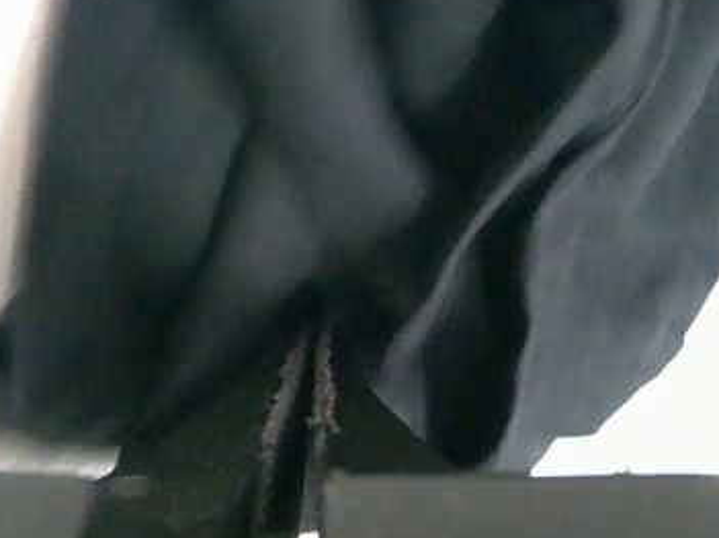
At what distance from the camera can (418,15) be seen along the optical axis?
0.12 metres

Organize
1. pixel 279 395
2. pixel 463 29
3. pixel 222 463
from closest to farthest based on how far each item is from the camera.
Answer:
pixel 222 463 < pixel 279 395 < pixel 463 29

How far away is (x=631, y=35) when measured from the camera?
139 millimetres

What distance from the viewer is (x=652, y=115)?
16.6 cm

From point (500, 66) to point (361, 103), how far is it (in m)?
0.03

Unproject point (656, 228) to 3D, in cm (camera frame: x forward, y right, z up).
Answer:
(19.2, 7.0, 1.0)

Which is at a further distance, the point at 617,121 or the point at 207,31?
the point at 617,121

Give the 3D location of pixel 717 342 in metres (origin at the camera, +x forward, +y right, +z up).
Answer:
(0.549, 0.243, -0.050)

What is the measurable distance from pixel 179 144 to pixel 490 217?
0.210ft

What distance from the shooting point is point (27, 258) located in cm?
9.8

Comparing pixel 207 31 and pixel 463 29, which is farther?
pixel 463 29

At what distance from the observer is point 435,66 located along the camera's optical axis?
0.13m

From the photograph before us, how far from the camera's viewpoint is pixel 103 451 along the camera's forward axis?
0.12 metres

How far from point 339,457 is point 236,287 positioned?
3.7cm

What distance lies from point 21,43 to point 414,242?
69 millimetres

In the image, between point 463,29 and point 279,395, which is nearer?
point 279,395

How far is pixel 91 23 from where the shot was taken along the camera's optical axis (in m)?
0.09

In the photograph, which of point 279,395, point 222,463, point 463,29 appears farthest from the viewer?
point 463,29

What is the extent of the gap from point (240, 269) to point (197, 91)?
2.6 cm

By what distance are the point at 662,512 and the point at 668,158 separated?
0.547 ft

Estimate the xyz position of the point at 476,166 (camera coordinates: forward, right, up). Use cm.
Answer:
(13.5, 2.0, 1.7)

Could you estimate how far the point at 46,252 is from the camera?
0.10 metres

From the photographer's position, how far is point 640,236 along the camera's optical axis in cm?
18.9
